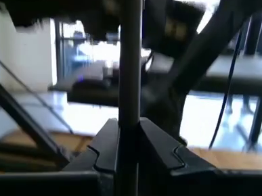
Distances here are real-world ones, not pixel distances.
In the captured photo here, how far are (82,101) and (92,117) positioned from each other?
0.069 m

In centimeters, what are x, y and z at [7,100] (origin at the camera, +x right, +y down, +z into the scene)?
(-20.6, 0.4, 34.6)

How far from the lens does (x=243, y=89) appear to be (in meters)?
0.655

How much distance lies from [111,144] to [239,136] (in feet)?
8.530

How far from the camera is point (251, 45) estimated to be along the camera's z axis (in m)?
1.114

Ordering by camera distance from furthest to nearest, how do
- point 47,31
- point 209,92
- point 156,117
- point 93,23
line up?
point 47,31 → point 209,92 → point 156,117 → point 93,23

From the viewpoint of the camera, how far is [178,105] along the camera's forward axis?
1.061ft

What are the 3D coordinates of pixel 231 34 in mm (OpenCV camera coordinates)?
(145, -93, 336)

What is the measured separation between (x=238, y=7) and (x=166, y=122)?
7.67 inches

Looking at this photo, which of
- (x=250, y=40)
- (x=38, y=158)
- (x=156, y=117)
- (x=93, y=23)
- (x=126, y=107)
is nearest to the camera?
(x=126, y=107)

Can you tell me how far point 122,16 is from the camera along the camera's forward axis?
92mm

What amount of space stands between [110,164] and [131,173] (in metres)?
0.036

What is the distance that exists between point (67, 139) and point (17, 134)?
127 millimetres

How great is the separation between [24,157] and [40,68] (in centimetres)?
294.9

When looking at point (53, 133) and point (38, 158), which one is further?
point (53, 133)

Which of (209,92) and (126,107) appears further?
(209,92)

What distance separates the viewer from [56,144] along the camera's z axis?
14.66 inches

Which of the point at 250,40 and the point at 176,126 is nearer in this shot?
the point at 176,126

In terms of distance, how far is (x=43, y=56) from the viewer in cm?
306.5

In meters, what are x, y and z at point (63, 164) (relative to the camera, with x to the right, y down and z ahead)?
(-0.117, 0.115, 0.372)

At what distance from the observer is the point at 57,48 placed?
3139mm

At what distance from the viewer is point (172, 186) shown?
0.063 metres

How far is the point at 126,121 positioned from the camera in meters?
0.096
